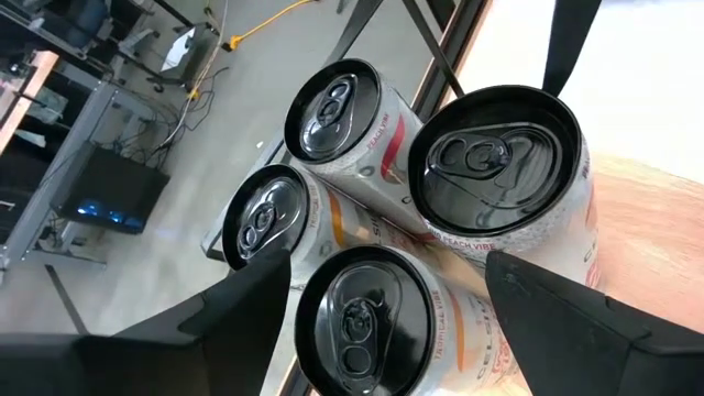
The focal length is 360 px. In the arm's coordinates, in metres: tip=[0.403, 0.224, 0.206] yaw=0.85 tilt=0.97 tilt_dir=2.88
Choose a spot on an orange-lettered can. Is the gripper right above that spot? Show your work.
Orange-lettered can: pixel (363, 320)
Going straight down, the gripper lands at: (401, 270)
Error right in the image ≈ -0.015 m
Error up in the image ≈ -0.015 m
Image right, in the arm's axes = (cos(yaw), sin(yaw)) = (cos(0.85), sin(0.85)) = (0.660, 0.751)
Image up, in the arm's axes = (-sin(yaw), cos(yaw)) = (-0.751, 0.660)
Move = error right × image right + error up × image up = -0.015 × (0.660, 0.751) + (-0.015) × (-0.751, 0.660) = (0.001, -0.021) m
Goal = tip + move = (0.403, 0.224) + (0.001, -0.021) = (0.404, 0.203) m
Distance to move = √(0.001² + (-0.021)²) = 0.021 m
Lined up (within 0.02 m)? 0.021 ≥ 0.02, so no
